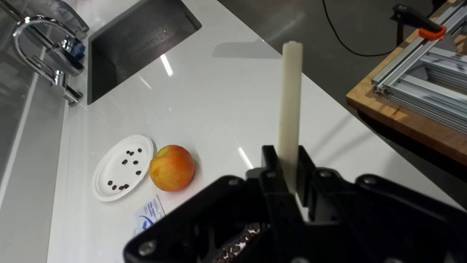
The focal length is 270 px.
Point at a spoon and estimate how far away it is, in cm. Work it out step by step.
Location: (290, 106)
Edges: (279, 114), (300, 115)
Size in pixels = √((300 - 279)² + (115 - 114)²) = 21 px
Physical size ≈ 1.1 cm
Distance = focal length · physical size / size in pixels = 270 · 1.1 / 21 = 14.1 cm
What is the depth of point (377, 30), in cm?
185.6
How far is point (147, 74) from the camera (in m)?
0.78
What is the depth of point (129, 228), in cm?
47.0
